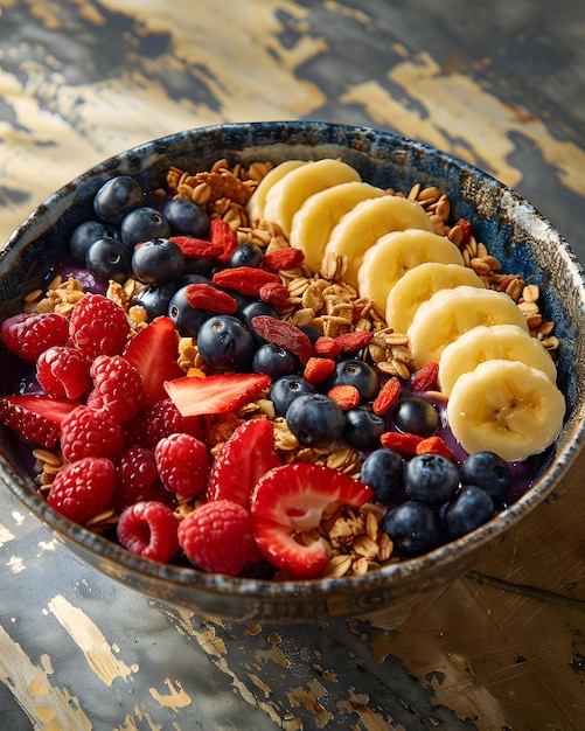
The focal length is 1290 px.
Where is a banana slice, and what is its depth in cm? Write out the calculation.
Pixel: (506, 410)
Edges: (447, 405), (564, 413)
Apparent size = sqrt((564 - 447)^2 + (413 - 405)^2) = 117 px
Real size ≈ 3.1 cm
Depth = focal length * real size / apparent size = 1290 * 3.1 / 117 = 34.2 cm
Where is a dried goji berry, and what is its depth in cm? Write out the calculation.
Pixel: (244, 279)
Edges: (211, 279), (279, 279)
Apparent size = 279 - 211 = 68 px
Real size ≈ 2.0 cm
Depth = focal length * real size / apparent size = 1290 * 2.0 / 68 = 37.9 cm
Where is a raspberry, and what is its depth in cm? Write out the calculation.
Pixel: (218, 537)
Edges: (183, 519), (257, 558)
Apparent size = sqrt((257 - 183)^2 + (558 - 519)^2) = 84 px
Real size ≈ 2.0 cm
Depth = focal length * real size / apparent size = 1290 * 2.0 / 84 = 30.7 cm
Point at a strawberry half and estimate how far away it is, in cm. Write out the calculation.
Pixel: (299, 513)
Edges: (270, 562), (328, 467)
Apparent size = sqrt((328 - 270)^2 + (562 - 467)^2) = 111 px
Real size ≈ 2.8 cm
Depth = focal length * real size / apparent size = 1290 * 2.8 / 111 = 32.5 cm
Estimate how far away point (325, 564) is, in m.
0.322
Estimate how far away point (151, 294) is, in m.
0.377
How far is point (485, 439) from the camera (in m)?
0.343
